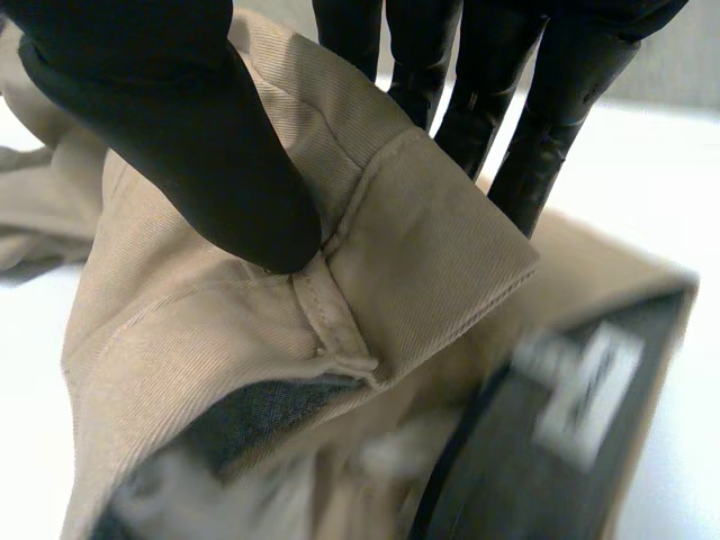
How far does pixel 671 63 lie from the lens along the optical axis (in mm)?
509

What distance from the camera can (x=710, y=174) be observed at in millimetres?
430

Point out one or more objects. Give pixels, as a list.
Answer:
- pale label (586,388)
- waistband (450,248)
- shorts (169,336)

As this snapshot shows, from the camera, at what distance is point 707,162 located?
17.60 inches

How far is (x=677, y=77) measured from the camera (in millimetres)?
513

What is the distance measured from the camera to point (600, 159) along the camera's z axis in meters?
0.468

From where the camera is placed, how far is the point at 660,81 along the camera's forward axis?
0.522 m

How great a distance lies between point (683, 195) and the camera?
1.353ft
